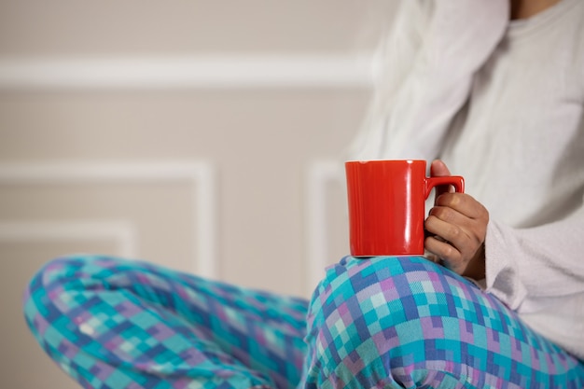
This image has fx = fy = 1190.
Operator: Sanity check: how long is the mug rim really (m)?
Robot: 0.08 m end to end.
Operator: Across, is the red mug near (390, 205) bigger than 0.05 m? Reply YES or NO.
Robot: YES
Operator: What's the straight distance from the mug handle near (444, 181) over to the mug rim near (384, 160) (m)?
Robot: Close to 0.07 m.
